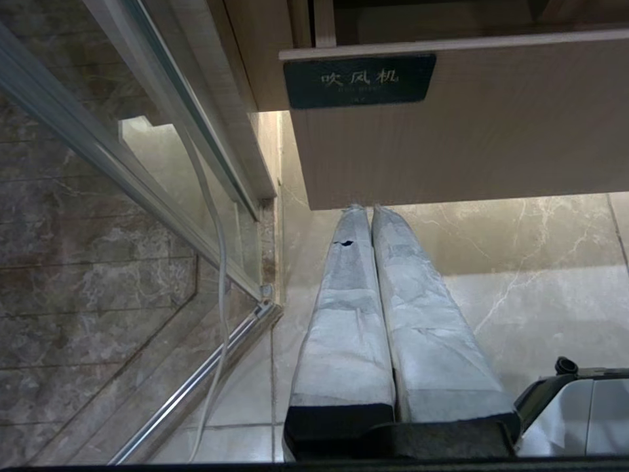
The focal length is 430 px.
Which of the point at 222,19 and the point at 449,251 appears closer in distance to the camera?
the point at 222,19

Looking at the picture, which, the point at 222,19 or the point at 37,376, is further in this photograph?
the point at 37,376

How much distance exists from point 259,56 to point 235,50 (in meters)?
0.038

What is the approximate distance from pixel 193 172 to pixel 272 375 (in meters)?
0.378

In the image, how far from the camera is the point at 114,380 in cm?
64.0

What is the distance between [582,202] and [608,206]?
44mm

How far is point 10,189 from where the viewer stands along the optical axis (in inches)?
30.15

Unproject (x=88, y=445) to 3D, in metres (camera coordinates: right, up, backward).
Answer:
(-0.325, -0.303, -0.612)

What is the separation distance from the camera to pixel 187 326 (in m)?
0.665

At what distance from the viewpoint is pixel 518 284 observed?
26.53 inches

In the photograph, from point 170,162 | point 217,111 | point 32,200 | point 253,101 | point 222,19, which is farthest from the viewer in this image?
point 32,200

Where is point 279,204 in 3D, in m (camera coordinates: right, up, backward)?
(-0.059, 0.053, -0.729)

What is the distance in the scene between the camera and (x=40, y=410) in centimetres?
63.3

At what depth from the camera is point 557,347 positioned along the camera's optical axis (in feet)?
2.093

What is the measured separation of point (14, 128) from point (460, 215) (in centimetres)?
83.4

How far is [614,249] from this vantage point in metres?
0.680

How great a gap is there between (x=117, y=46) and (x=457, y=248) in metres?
0.584

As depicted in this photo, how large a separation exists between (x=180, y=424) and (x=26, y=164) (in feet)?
1.776

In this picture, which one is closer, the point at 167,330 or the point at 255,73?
the point at 255,73

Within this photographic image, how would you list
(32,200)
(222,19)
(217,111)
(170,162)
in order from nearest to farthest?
(170,162), (222,19), (217,111), (32,200)

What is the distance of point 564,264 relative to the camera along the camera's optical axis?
2.225 feet

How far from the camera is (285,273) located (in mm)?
701

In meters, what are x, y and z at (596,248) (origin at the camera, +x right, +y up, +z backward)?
(0.474, -0.021, -0.683)
